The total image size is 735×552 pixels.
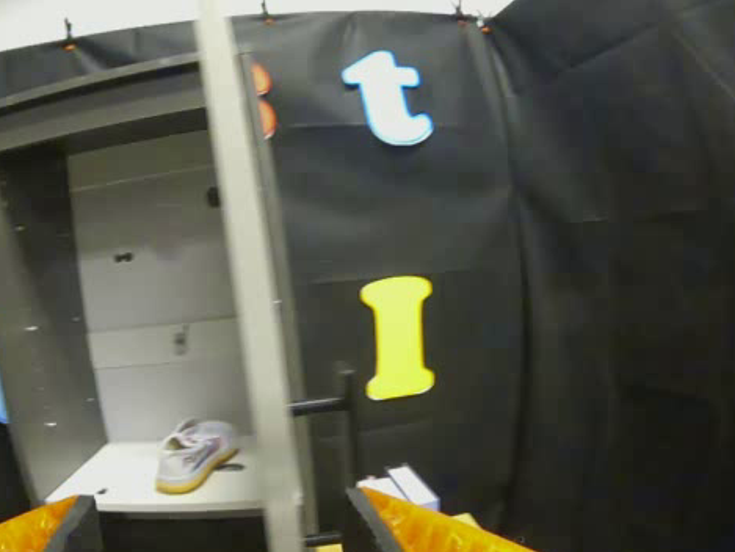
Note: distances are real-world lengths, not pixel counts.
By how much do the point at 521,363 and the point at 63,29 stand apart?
146.3 cm

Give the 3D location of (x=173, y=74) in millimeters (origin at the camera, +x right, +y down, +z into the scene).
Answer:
(-224, -290, 556)

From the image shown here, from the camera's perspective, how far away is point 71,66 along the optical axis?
91.4 centimetres

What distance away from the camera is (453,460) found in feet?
3.932

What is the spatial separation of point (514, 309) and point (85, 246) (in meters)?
0.964

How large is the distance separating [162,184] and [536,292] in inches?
34.26

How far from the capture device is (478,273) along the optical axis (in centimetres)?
119.9

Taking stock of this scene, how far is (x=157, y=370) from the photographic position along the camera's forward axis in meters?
0.826

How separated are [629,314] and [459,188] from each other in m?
0.508

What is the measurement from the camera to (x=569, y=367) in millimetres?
1096

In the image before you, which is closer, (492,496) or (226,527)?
(226,527)

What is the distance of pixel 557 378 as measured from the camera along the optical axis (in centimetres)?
112.9

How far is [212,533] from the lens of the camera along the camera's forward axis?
0.738m

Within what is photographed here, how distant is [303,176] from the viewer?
109.4cm

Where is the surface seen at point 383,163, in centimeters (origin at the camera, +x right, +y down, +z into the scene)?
(4.4, -28.8, 114.4)

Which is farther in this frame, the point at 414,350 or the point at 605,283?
the point at 414,350

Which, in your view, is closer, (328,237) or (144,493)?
(144,493)

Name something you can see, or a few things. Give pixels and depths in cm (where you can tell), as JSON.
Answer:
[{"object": "dark handle", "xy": [323, 405]}, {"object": "yellowish sole", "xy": [182, 490], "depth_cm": 58.8}, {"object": "grey shoe cabinet", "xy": [36, 308], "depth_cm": 62.4}]
